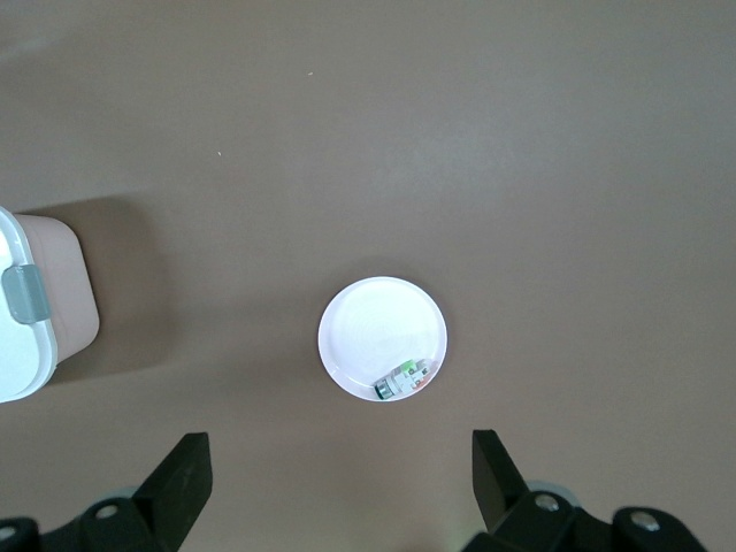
Question: what depth is the small silvery-green component located at (405, 377) at
A: 66 in
B: 41 in
C: 25 in
Answer: C

Question: Camera-to-white box located at (23, 368) range?
A: 20 in
B: 33 in
Answer: A

Question: Tell me the distance from the camera to the point at (323, 151).
A: 24 in
B: 15 in
C: 9 in
Answer: A

Question: How far is the pale pink plate located at (368, 328) from me, looking through this camera?
A: 43 in
B: 71 in
C: 26 in
Answer: C

Question: Less than 35 in from the camera: is that where the point at (132, 262) is?
A: No
B: Yes
Answer: B

Question: Quick one: depth of the point at (619, 140)?
A: 11 in
B: 16 in
C: 24 in
Answer: C

